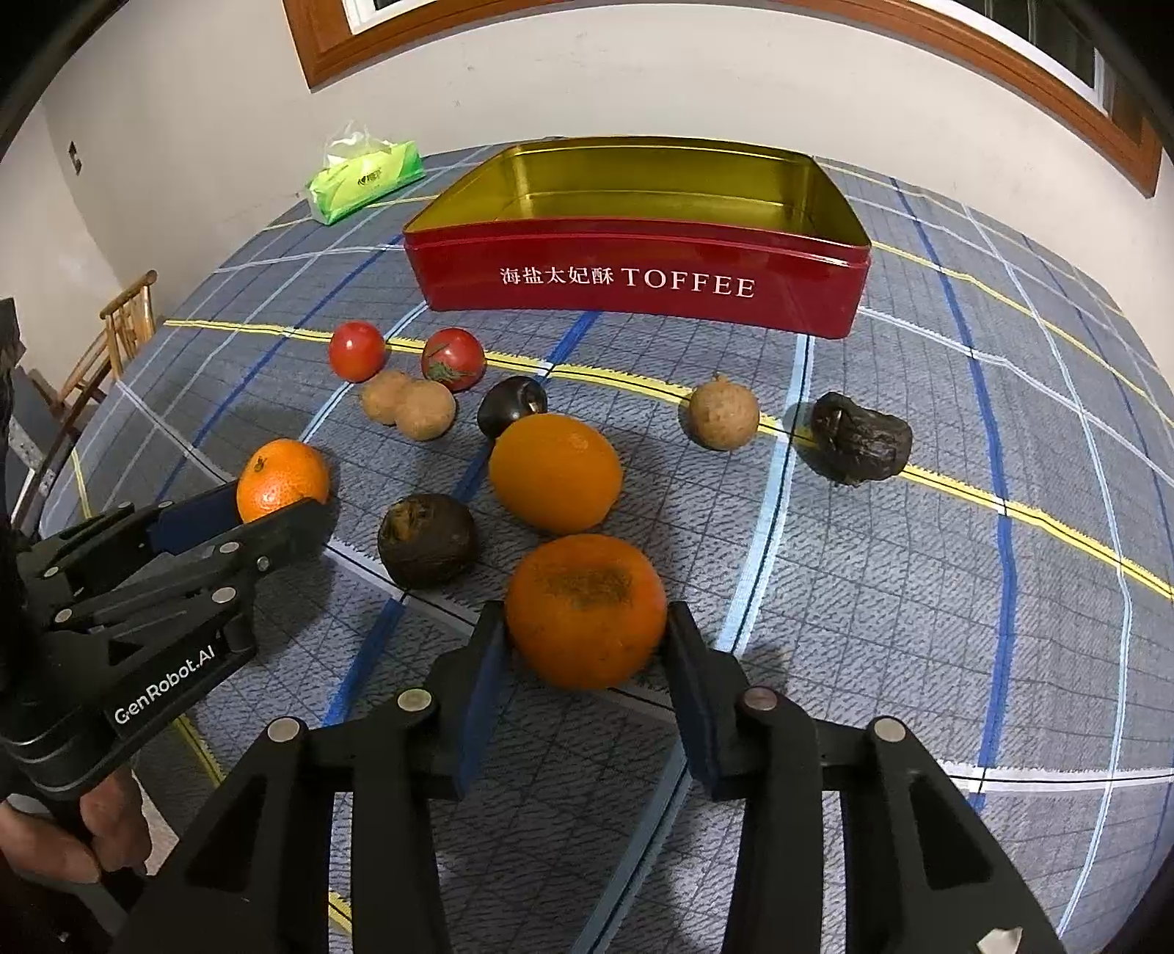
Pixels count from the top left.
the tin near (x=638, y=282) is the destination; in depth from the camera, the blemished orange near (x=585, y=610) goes farther
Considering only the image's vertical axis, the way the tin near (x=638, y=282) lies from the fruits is up.
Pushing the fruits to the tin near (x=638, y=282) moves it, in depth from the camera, farther
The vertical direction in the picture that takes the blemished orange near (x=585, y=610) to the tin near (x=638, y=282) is up.
